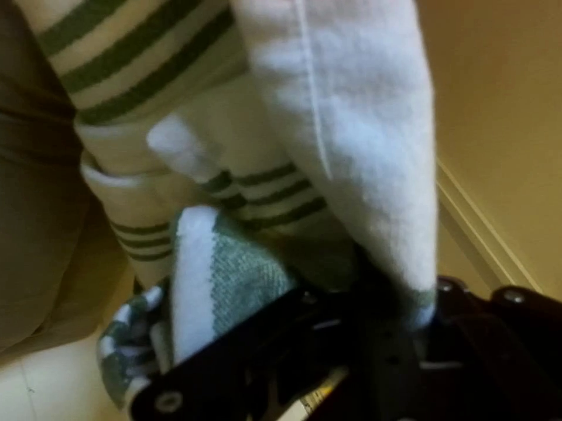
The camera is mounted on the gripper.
> Guess how far the spot at (387, 347) is from the lens. (Unit: centimeters) Answer in JSON.
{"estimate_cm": 9}
> Guess how far the spot at (475, 220) is from the lens. (Unit: centimeters) Answer in JSON.
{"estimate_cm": 135}
> Guess how far the spot at (506, 261) is from the lens. (Unit: centimeters) Answer in JSON.
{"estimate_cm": 127}
> Guess how far the spot at (418, 241) is from the lens. (Unit: centimeters) Answer in JSON.
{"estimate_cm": 11}
> Guess how far the spot at (402, 327) is from the lens. (Unit: centimeters) Answer in JSON.
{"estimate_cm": 10}
